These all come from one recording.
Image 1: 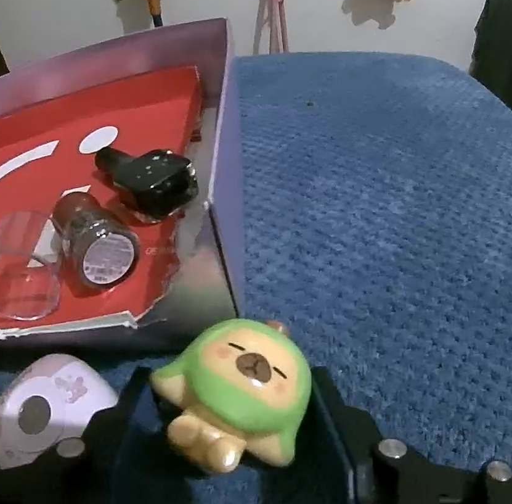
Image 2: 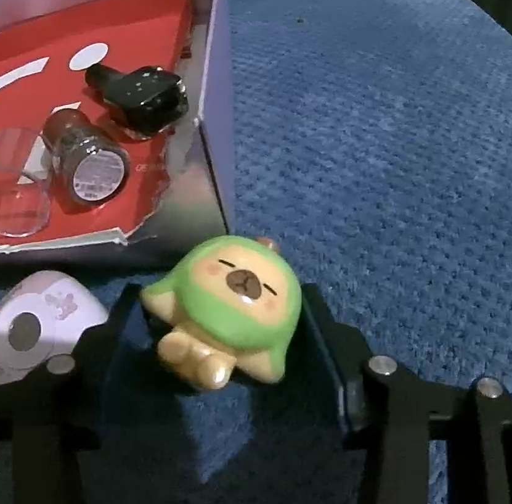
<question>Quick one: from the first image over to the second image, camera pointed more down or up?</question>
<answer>Down</answer>
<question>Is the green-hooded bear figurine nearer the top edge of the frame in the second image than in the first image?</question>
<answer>Yes</answer>
